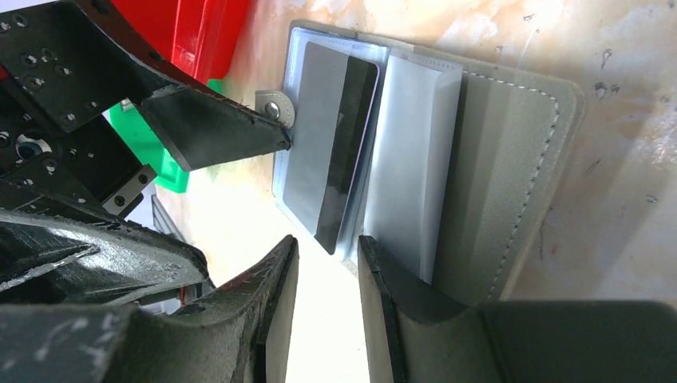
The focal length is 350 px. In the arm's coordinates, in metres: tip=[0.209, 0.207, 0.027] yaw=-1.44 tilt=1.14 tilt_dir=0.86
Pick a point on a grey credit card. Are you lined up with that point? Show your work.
Grey credit card: at (339, 77)
Spot straight below the gripper: (329, 241)
Gap right in the picture ≈ -0.001 m
Gap up in the picture ≈ 0.070 m
Picture right, in the arm's axes = (cos(yaw), sin(yaw)) = (cos(-1.44), sin(-1.44)) = (0.130, -0.991)
Picture up, in the arm's axes = (-sin(yaw), cos(yaw)) = (0.991, 0.130)
Move = gap right × picture right + gap up × picture up = -0.001 × (0.130, -0.991) + 0.070 × (0.991, 0.130) = (0.069, 0.010) m
Target = tip + move = (0.209, 0.207) + (0.069, 0.010) = (0.278, 0.217) m
Distance to move = √(0.069² + 0.010²) = 0.070 m
Lined up (within 0.02 m)? 0.070 ≥ 0.02, so no
